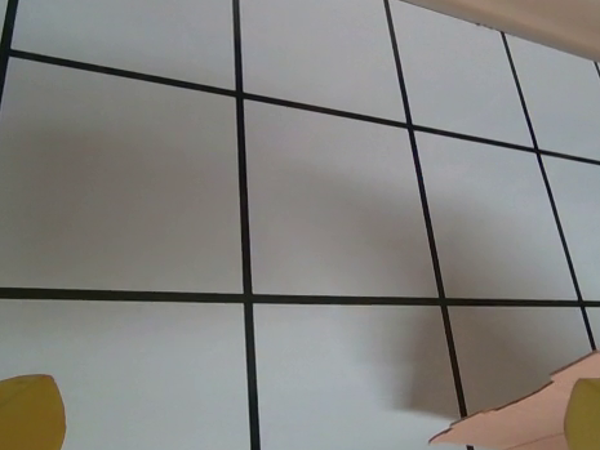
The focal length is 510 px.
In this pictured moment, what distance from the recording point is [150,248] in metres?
0.20

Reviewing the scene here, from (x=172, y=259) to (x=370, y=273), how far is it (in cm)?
9.1

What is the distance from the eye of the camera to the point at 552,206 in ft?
1.02

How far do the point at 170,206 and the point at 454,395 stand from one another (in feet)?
0.50

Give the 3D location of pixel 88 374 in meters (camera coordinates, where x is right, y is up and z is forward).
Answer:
(-0.073, -0.051, 0.177)

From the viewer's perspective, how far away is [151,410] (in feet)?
0.59

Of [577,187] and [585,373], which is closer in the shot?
[585,373]

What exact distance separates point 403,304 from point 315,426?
7.1cm

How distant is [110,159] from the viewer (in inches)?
8.21

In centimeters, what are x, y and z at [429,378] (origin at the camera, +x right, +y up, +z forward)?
(5.8, -6.9, 23.0)

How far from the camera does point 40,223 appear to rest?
7.42 inches

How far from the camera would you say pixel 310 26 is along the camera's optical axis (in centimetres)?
28.4

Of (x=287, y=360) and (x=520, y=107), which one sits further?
(x=520, y=107)

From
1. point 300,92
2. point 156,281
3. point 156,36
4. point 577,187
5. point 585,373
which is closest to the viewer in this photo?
point 585,373

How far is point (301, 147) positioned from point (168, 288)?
96 mm

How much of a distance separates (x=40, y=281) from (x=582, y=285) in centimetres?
28.2

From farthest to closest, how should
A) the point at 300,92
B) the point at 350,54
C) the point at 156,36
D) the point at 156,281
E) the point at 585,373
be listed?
1. the point at 350,54
2. the point at 300,92
3. the point at 156,36
4. the point at 156,281
5. the point at 585,373

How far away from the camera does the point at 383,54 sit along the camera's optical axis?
0.30 meters

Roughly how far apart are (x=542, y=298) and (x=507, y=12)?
0.22 meters

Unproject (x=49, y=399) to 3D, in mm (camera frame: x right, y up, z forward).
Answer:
(-45, -31, 92)

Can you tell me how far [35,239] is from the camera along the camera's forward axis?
0.19m

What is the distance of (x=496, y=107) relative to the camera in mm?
325

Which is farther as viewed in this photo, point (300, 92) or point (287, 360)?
point (300, 92)
